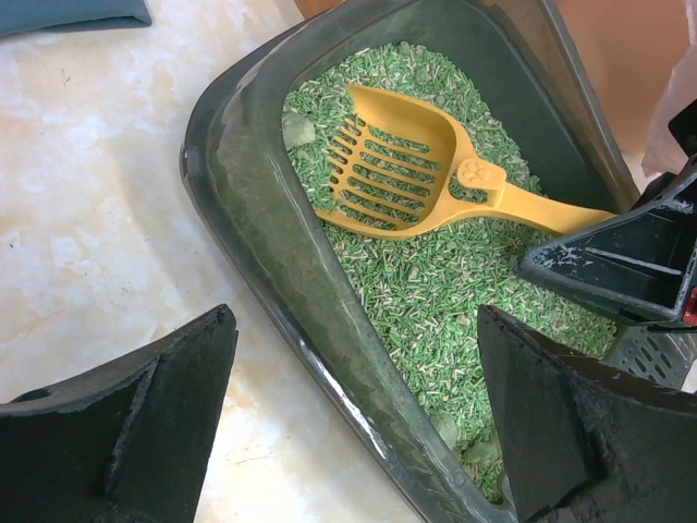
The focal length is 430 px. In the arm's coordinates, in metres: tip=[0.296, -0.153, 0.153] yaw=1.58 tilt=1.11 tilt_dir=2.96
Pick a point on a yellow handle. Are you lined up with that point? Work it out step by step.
Yellow handle: at (509, 202)
Going straight down, the gripper lands at: (313, 326)
Error right in the picture ≈ 0.121 m
Error up in the picture ≈ 0.077 m
Picture right, in the arm's axes = (cos(yaw), sin(yaw)) = (cos(1.58), sin(1.58)) = (-0.009, 1.000)
Picture up, in the arm's axes = (-sin(yaw), cos(yaw)) = (-1.000, -0.009)
Move = error right × picture right + error up × picture up = 0.121 × (-0.009, 1.000) + 0.077 × (-1.000, -0.009) = (-0.078, 0.120) m
Target = tip + move = (0.296, -0.153) + (-0.078, 0.120) = (0.218, -0.033) m
Distance to move = √((-0.078)² + 0.120²) = 0.143 m
Lined up (within 0.02 m)? 0.143 ≥ 0.02, so no
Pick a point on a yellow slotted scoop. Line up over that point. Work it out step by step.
Yellow slotted scoop: at (395, 157)
Going straight down, the gripper lands at: (313, 326)
Error right in the picture ≈ 0.069 m
Error up in the picture ≈ 0.121 m
Picture right, in the arm's axes = (cos(yaw), sin(yaw)) = (cos(1.58), sin(1.58)) = (-0.009, 1.000)
Picture up, in the arm's axes = (-sin(yaw), cos(yaw)) = (-1.000, -0.009)
Move = error right × picture right + error up × picture up = 0.069 × (-0.009, 1.000) + 0.121 × (-1.000, -0.009) = (-0.122, 0.068) m
Target = tip + move = (0.296, -0.153) + (-0.122, 0.068) = (0.174, -0.085) m
Distance to move = √((-0.122)² + 0.068²) = 0.140 m
Lined up before the move (within 0.02 m)? 0.140 ≥ 0.02, so no
